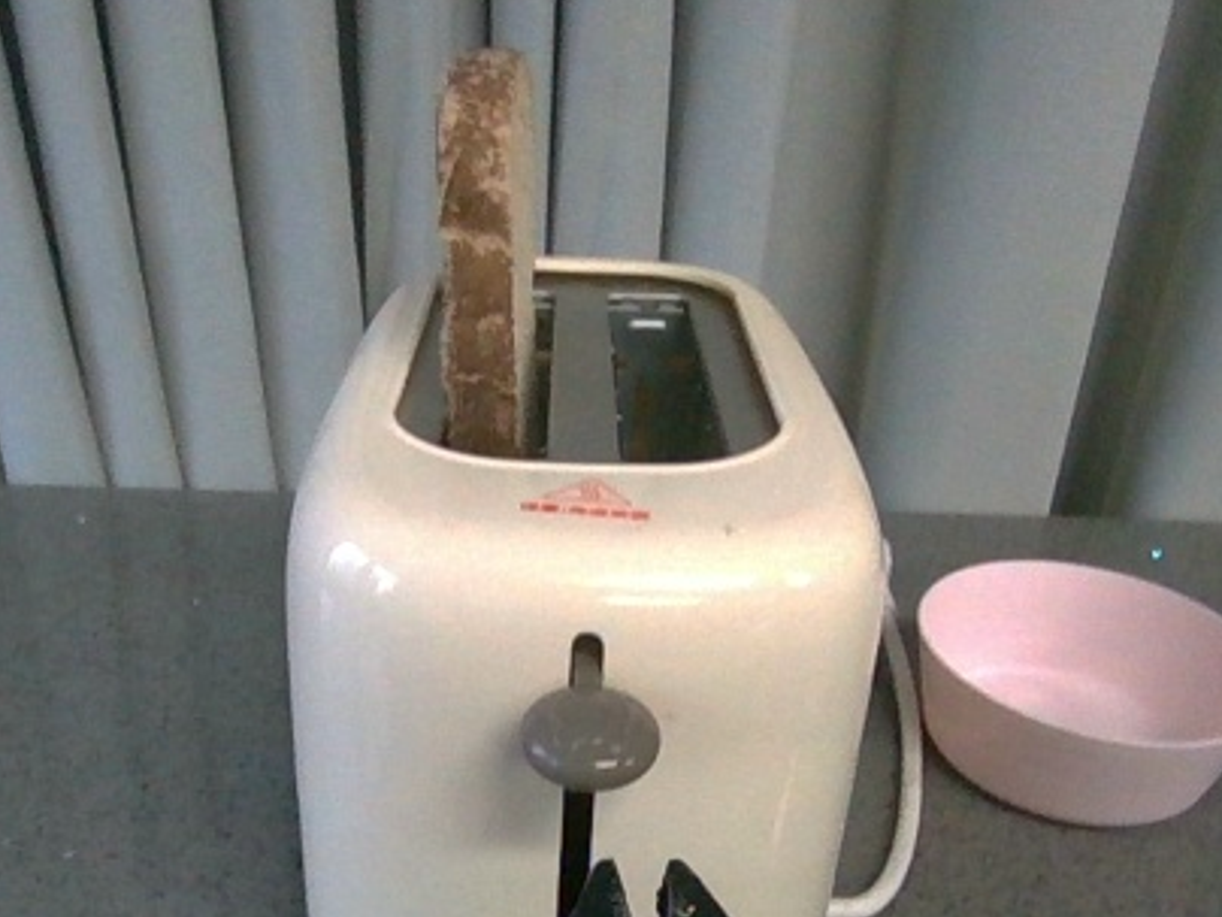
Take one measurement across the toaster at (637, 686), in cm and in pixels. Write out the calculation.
Physical size ~ 11.6 cm
Edge pixels: (291, 686), (866, 686)
Size in the image = 866 - 291 = 575 px
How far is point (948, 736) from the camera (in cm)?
41.9
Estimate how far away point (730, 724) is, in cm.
22.9
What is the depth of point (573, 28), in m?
0.487
